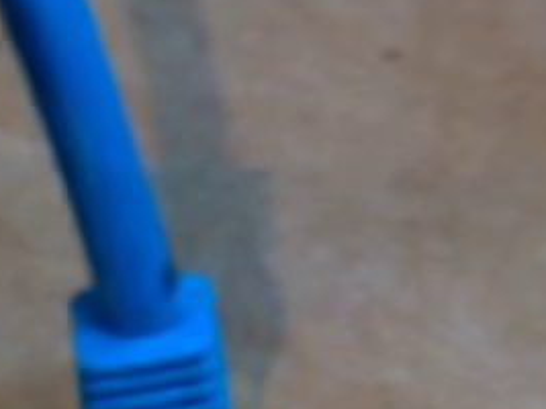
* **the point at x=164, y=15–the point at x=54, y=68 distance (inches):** 0.6
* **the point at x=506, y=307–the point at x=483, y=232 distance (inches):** 0.3
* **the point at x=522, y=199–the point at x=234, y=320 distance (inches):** 1.1
